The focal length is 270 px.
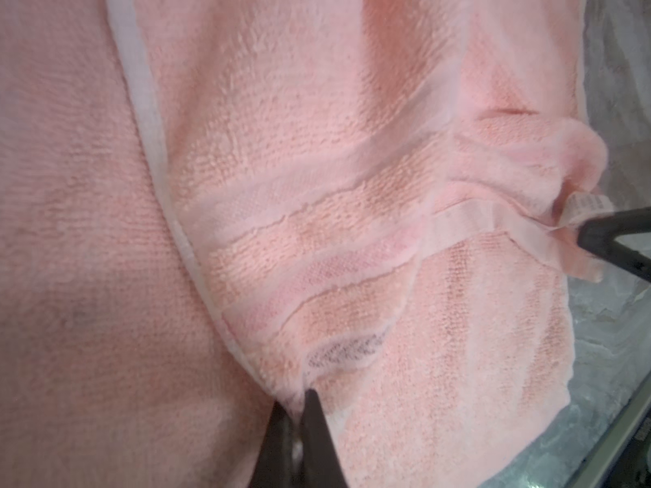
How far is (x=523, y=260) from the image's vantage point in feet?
0.61

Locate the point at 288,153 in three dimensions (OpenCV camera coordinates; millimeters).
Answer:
(-12, -26, 84)

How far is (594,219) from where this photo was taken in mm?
182

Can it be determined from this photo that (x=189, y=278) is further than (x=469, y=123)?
No

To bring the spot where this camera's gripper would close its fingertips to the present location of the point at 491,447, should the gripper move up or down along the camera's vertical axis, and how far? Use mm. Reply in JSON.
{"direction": "down", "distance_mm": 58}

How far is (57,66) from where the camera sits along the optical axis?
6.7 cm

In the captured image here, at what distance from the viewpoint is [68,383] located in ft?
0.22

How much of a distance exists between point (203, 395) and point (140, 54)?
100mm

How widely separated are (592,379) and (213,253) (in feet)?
1.13

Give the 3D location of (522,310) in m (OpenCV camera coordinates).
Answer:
(0.122, 0.040, 0.185)

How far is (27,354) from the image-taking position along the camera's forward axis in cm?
6.4

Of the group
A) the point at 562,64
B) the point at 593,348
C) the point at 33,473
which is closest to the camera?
the point at 33,473

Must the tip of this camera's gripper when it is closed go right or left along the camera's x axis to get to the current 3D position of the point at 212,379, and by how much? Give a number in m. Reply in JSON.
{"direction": "left", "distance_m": 0.028}

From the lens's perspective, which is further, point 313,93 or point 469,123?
point 469,123

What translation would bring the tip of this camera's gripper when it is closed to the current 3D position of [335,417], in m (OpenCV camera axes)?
(0.015, 0.011, 0.015)

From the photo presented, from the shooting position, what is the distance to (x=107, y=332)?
0.07 meters

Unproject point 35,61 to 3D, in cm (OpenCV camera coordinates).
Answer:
(-7.6, -4.5, 6.5)

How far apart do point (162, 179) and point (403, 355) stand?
0.12 metres

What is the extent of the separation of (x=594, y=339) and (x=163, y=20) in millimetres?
374

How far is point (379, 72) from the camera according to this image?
0.314 feet

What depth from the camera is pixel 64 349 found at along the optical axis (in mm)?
68

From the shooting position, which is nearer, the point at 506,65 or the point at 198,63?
the point at 198,63

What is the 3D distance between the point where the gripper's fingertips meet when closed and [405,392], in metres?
0.06

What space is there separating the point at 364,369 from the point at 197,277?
0.07 meters

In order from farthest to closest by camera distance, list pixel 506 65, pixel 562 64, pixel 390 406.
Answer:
pixel 562 64
pixel 506 65
pixel 390 406

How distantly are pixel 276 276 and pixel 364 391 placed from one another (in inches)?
2.54

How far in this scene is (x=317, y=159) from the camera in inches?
3.51
